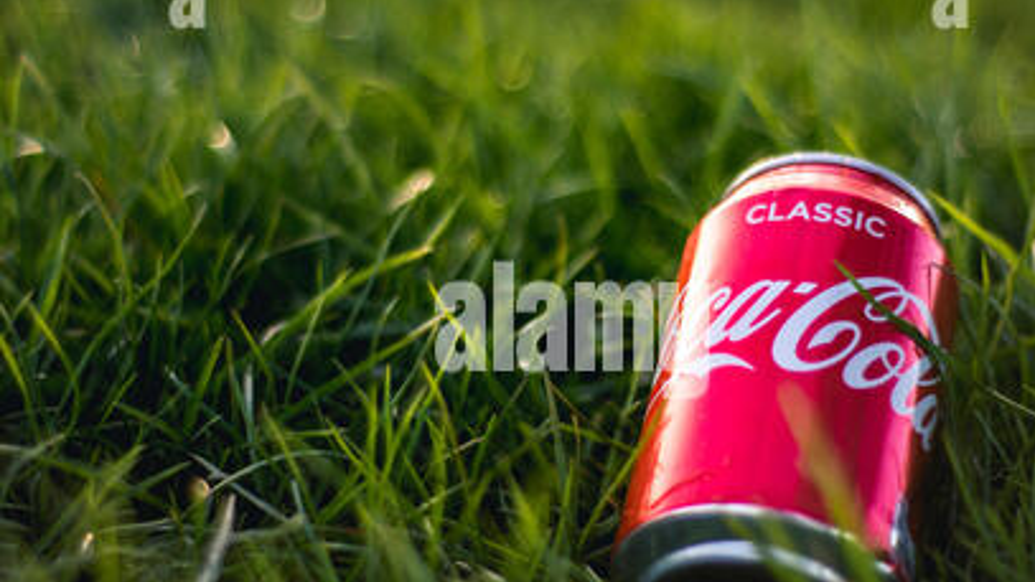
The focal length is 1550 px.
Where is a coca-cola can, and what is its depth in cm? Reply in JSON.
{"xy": [792, 392], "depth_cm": 35.3}
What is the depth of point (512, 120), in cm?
48.7
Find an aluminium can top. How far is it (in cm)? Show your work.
Pixel: (840, 161)
Opposite edges: (748, 166), (937, 212)
Span in pixels = sqrt((937 - 748)^2 + (212 - 166)^2) = 195 px
Real span: about 4.9 cm
Distance from the camera = focal length * real span / span in pixels = 1550 * 4.9 / 195 = 38.9 cm
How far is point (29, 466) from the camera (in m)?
0.377
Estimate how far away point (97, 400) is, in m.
0.398
